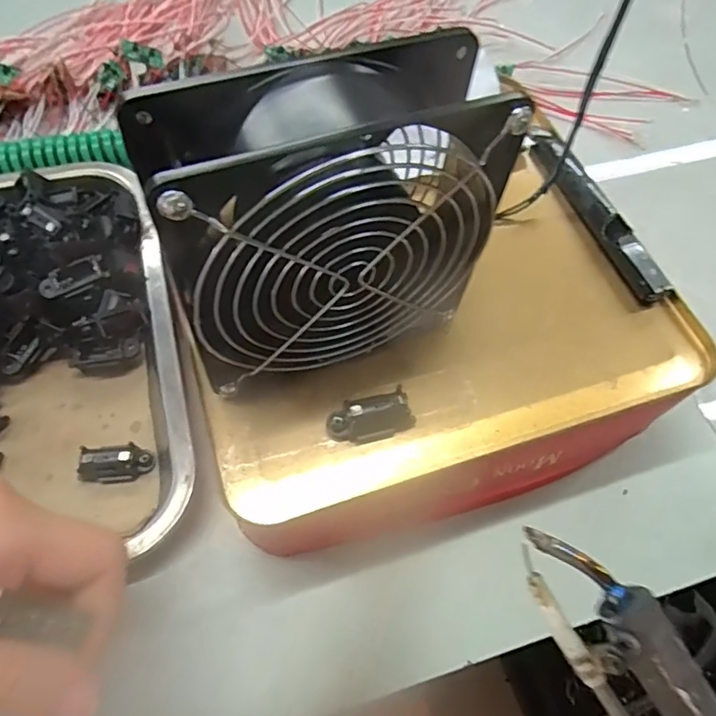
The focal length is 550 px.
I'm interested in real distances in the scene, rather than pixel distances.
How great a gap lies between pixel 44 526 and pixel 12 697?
0.05 metres

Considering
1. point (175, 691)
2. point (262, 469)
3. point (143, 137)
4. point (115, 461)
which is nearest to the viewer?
point (143, 137)

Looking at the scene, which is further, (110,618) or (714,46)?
(714,46)

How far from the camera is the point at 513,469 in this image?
257 millimetres

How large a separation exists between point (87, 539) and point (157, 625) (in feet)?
0.36

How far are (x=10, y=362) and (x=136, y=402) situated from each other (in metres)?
0.07

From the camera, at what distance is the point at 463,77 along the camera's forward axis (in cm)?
19.1

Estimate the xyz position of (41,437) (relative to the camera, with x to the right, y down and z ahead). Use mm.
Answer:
(-167, 42, 288)

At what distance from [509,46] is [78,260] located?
40.9 cm

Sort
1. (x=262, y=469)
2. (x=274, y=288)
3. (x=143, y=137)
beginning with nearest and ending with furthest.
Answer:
1. (x=143, y=137)
2. (x=274, y=288)
3. (x=262, y=469)

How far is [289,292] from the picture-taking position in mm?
191

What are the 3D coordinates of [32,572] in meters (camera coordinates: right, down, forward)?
(-0.095, 0.063, 0.159)

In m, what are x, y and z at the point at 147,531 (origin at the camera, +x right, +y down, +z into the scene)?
(-0.098, 0.081, 0.252)

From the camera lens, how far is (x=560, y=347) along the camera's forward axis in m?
0.27

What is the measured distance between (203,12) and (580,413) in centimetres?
46.3

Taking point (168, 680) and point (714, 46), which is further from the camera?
point (714, 46)

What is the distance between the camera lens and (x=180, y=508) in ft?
0.85

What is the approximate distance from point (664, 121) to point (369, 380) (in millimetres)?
375

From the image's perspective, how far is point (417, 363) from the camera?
10.13 inches

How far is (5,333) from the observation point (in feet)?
0.97

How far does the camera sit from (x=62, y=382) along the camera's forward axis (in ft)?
1.00

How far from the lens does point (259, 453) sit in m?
0.23

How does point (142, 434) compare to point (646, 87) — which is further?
point (646, 87)
